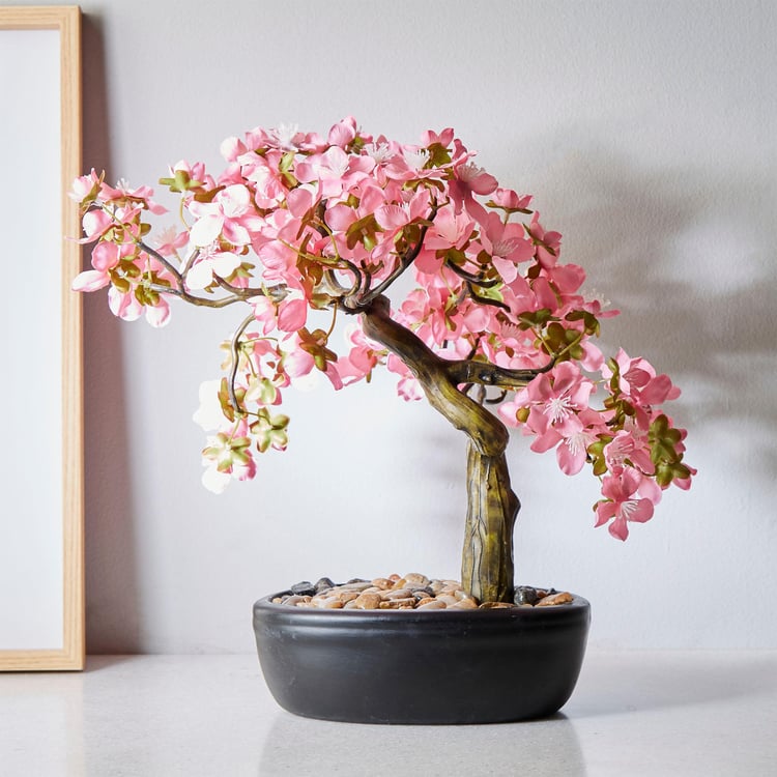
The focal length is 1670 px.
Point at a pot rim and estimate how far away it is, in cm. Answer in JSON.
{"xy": [425, 615], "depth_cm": 100.4}
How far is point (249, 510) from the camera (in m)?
1.28
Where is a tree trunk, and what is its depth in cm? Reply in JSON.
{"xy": [480, 459], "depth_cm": 108.4}
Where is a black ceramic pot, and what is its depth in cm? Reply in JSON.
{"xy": [422, 662], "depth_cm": 100.0}
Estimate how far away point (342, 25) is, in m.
1.29
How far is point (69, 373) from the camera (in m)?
1.25
